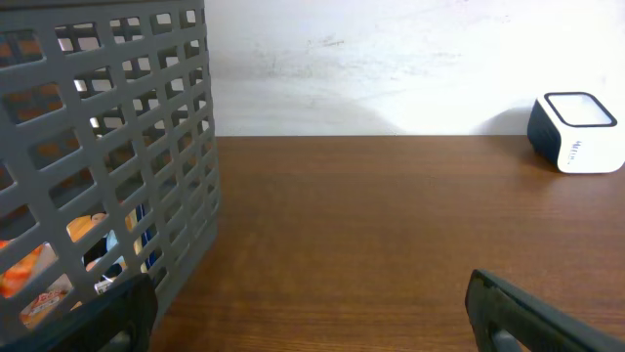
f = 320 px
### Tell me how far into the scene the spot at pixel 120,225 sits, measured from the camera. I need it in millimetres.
The spot at pixel 120,225 sits about 194 millimetres away.

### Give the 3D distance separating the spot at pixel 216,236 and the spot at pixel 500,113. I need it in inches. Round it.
About 21 inches.

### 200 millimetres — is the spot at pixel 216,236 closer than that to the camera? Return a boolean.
False

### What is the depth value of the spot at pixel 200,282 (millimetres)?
Around 316 millimetres.

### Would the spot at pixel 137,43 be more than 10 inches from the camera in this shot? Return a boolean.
False

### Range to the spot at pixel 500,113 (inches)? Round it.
I'd estimate 23 inches.

